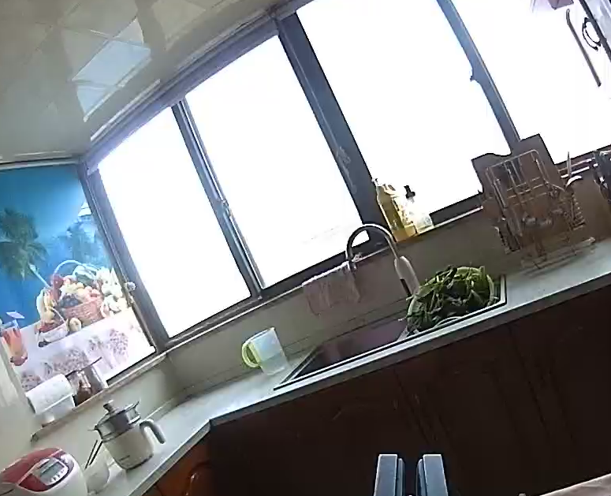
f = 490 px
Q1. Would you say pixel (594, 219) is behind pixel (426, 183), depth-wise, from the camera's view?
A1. no

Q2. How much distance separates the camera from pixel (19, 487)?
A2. 1.08 m

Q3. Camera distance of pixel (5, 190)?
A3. 2.02 m

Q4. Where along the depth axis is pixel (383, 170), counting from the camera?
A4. 2.03 m

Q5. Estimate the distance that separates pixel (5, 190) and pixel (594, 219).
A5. 2.49 m

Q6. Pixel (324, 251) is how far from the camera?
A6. 2.18 m

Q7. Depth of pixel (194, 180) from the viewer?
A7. 2.38 m

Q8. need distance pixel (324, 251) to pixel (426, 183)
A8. 0.55 m

